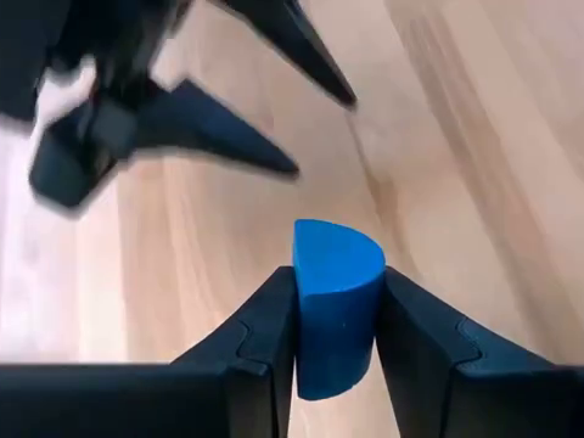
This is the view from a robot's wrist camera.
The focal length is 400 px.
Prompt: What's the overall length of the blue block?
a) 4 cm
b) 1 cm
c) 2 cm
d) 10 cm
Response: a) 4 cm

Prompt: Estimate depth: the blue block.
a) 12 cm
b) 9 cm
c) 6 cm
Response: b) 9 cm

